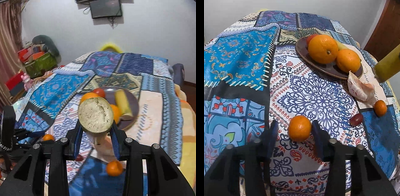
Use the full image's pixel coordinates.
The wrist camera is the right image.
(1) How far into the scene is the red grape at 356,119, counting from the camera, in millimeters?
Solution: The camera is 142 mm from the red grape at 356,119.
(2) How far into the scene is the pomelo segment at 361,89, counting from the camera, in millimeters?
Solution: The camera is 166 mm from the pomelo segment at 361,89.
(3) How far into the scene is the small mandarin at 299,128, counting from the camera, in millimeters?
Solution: The camera is 109 mm from the small mandarin at 299,128.
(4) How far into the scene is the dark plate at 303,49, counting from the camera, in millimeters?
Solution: The camera is 216 mm from the dark plate at 303,49.
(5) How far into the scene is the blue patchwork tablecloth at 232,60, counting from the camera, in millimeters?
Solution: The camera is 149 mm from the blue patchwork tablecloth at 232,60.
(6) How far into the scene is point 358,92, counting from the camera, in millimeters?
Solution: The camera is 164 mm from point 358,92.
